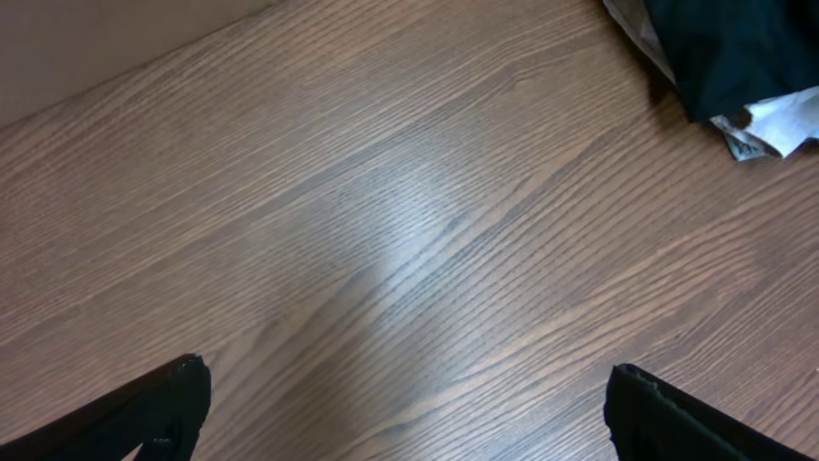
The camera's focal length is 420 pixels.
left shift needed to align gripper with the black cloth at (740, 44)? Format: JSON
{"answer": false}
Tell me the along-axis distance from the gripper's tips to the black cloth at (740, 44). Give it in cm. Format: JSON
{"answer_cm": 28.8}
